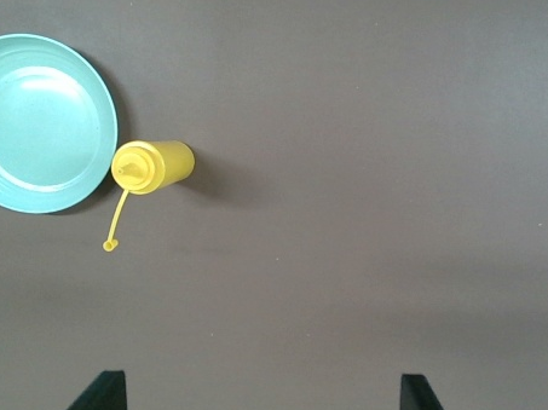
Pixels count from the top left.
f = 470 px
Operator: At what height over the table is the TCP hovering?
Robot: 0.405 meters.
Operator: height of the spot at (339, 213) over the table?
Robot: 0.000 meters.
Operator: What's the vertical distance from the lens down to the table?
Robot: 0.557 meters.
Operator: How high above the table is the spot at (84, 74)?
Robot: 0.017 meters.
